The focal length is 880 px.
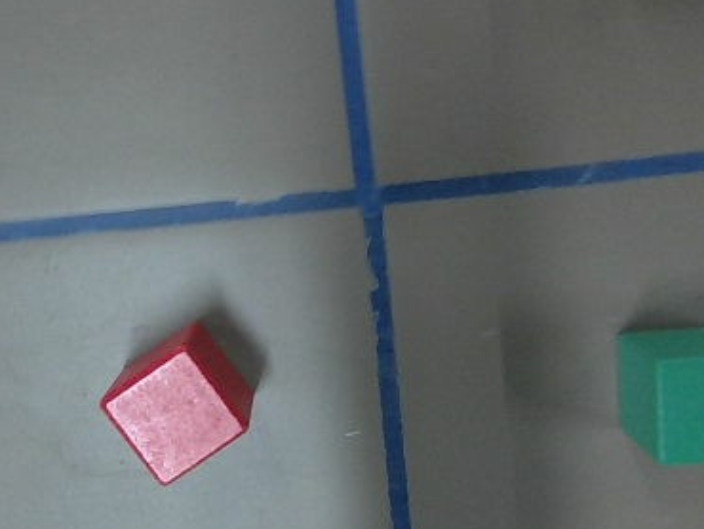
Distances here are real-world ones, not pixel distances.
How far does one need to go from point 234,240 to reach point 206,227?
0.015m

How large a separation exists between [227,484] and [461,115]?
21.9 cm

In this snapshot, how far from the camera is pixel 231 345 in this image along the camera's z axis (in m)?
0.436

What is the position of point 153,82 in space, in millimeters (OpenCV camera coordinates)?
(-94, -86, 411)

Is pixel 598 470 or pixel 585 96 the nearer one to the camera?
pixel 585 96

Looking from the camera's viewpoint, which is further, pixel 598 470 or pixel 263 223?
pixel 598 470

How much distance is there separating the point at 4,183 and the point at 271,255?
0.134 meters

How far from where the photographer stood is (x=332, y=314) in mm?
436

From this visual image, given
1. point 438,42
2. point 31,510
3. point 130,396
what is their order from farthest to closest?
1. point 31,510
2. point 438,42
3. point 130,396

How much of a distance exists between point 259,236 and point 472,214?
0.103 meters

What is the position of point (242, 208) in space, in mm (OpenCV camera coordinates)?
(-53, -27, 424)

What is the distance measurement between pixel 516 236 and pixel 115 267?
0.196m

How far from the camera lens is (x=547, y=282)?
439 mm

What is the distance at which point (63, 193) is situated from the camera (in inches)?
16.43

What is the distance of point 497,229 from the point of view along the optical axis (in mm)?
433

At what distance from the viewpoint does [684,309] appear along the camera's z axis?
1.461 ft

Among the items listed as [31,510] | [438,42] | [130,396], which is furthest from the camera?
[31,510]

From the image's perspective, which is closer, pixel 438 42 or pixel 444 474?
pixel 438 42

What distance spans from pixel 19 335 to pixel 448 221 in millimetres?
219

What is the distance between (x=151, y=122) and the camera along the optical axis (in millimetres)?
414

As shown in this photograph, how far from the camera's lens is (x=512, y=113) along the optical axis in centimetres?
42.3

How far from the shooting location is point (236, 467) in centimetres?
44.7

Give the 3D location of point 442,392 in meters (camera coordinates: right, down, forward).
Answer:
(0.045, 0.065, 0.446)
